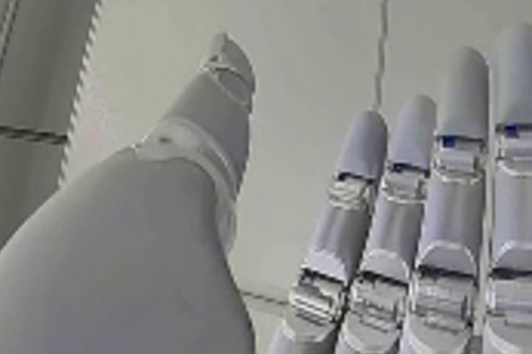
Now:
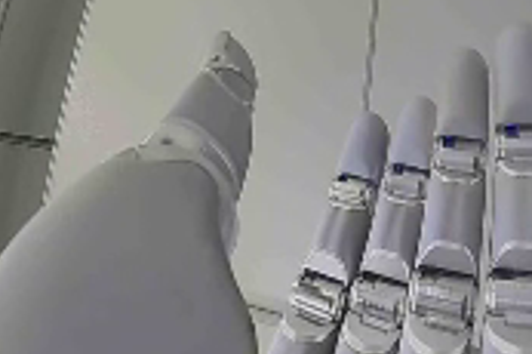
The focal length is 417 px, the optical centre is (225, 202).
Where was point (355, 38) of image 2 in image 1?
[366, 31]
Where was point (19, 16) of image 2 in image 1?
[30, 13]
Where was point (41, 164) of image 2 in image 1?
[53, 161]
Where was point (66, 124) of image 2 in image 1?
[78, 121]
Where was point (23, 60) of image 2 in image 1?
[34, 55]
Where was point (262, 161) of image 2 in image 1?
[276, 154]
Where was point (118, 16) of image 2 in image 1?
[130, 11]
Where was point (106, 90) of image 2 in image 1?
[119, 85]
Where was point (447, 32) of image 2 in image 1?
[458, 24]
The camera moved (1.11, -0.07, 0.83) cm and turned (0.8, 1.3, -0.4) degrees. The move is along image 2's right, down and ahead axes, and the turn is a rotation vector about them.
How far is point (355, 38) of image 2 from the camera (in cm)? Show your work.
Same point in image 1: (366, 31)
Lens distortion: too large to triangulate
Depth by eye ~ 99.5 cm
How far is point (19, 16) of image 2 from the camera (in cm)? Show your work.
Same point in image 1: (30, 13)
Lens distortion: too large to triangulate
Depth by eye ~ 177.6 cm
